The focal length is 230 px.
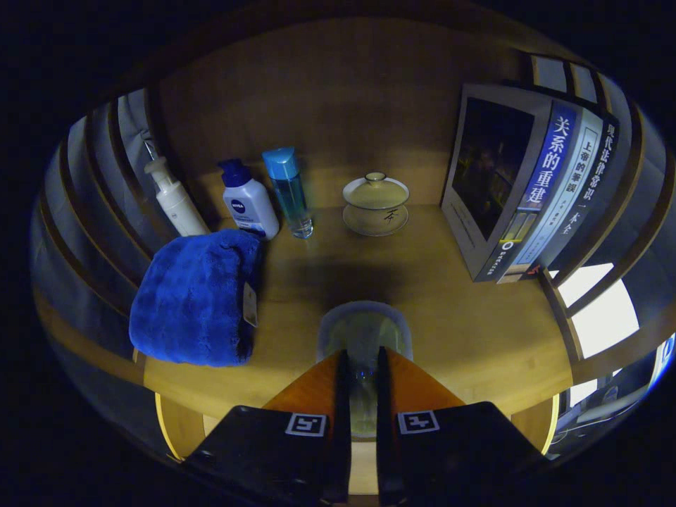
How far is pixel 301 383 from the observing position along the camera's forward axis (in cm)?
9.7

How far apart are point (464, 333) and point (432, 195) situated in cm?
25.4

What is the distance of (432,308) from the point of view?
0.23 meters

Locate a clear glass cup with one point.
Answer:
(364, 329)

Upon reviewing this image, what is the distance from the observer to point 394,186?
28.1 centimetres

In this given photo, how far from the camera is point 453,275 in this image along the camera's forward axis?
25.4 centimetres

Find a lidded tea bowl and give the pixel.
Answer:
(376, 204)

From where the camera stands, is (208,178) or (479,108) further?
(208,178)

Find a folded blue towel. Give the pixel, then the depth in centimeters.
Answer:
(194,303), 19.3 centimeters

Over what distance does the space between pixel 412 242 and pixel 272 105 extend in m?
0.29

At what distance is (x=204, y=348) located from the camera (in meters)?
0.17

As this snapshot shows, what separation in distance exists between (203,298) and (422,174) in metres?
0.34

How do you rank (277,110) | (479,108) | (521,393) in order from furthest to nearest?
(277,110), (479,108), (521,393)

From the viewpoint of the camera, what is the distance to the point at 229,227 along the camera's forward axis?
0.38m

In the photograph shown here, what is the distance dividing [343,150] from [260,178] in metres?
0.13

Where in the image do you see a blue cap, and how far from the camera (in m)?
[236, 174], 0.247 m

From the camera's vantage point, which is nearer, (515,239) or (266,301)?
(515,239)

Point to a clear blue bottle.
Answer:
(291, 193)

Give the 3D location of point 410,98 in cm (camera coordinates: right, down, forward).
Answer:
(8.2, -22.8, 21.6)

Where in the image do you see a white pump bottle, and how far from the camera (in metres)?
(174, 201), 0.258 metres

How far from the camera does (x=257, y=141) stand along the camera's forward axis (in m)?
0.28

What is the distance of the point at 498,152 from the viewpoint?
16.1cm

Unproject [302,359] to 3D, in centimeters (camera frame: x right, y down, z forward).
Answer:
(-3.8, 11.9, 20.5)
